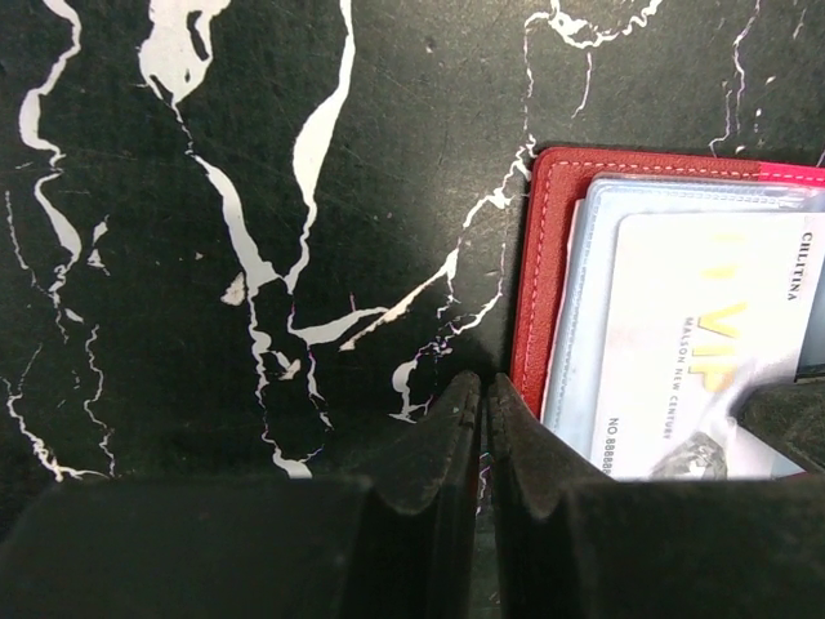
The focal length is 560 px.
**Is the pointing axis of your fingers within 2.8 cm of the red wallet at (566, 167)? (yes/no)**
No

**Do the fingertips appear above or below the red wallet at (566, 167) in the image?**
Below

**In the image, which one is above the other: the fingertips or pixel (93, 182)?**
Pixel (93, 182)

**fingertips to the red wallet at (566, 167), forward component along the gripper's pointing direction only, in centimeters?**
2.6 cm

